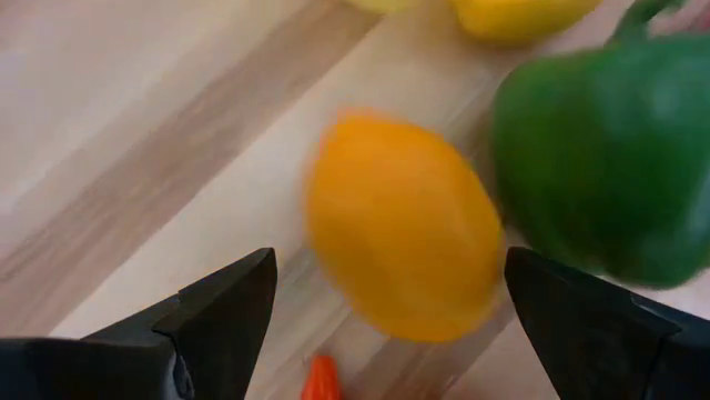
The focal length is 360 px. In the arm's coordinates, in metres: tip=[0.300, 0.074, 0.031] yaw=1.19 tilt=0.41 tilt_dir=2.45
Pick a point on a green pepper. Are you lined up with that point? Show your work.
Green pepper: pixel (600, 140)
Going straight down, the gripper lands at: (391, 266)
Offset right in the picture ≈ 0.053 m
Offset up in the picture ≈ 0.035 m
Picture right, in the arm's axes = (cos(yaw), sin(yaw)) = (cos(1.19), sin(1.19)) = (0.372, 0.928)
Picture up, in the arm's axes = (-sin(yaw), cos(yaw)) = (-0.928, 0.372)
Move = offset right * picture right + offset up * picture up = 0.053 * (0.372, 0.928) + 0.035 * (-0.928, 0.372) = (-0.013, 0.062) m
New position = tip + move = (0.300, 0.074) + (-0.013, 0.062) = (0.287, 0.136) m
Length of the move = sqrt((-0.013)^2 + 0.062^2) = 0.063 m
Lined up (within 0.02 m)? 0.063 >= 0.02, so no
